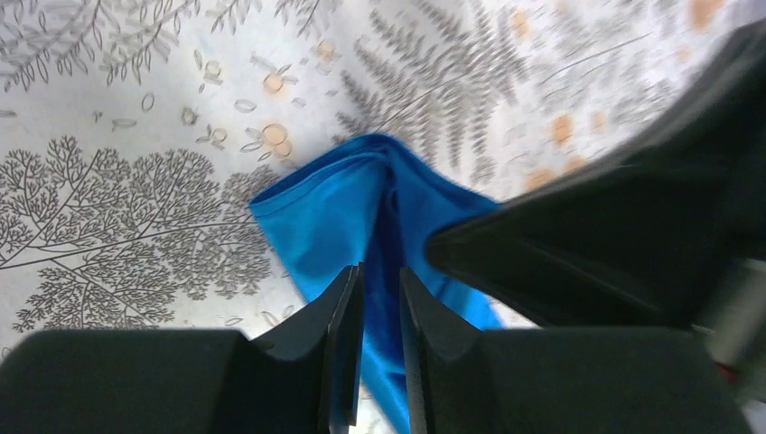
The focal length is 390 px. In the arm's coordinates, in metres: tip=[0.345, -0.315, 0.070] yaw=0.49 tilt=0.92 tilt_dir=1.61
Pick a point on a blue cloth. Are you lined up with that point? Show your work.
Blue cloth: at (355, 212)
Going straight down, the gripper lands at: (341, 256)
Error right in the picture ≈ 0.005 m
Error up in the picture ≈ 0.021 m
Picture right, in the arm's axes = (cos(yaw), sin(yaw)) = (cos(0.49), sin(0.49)) = (0.882, 0.471)
Picture up, in the arm's axes = (-sin(yaw), cos(yaw)) = (-0.471, 0.882)
Move = error right * picture right + error up * picture up = 0.005 * (0.882, 0.471) + 0.021 * (-0.471, 0.882) = (-0.005, 0.021) m
Goal = tip + move = (0.345, -0.315) + (-0.005, 0.021) = (0.340, -0.294) m
Distance to move = sqrt((-0.005)^2 + 0.021^2) = 0.022 m
Lined up (within 0.02 m)? 0.022 >= 0.02, so no
